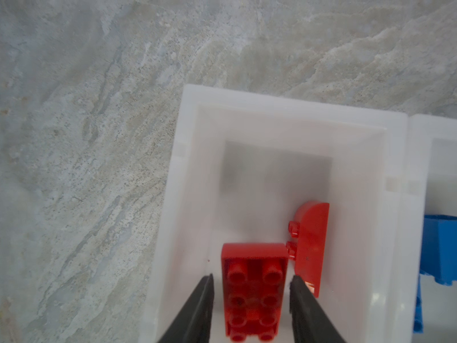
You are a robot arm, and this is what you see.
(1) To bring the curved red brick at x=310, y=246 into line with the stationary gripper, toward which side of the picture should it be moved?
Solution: left
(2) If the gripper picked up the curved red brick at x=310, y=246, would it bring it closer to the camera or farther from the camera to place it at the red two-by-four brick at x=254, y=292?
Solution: closer
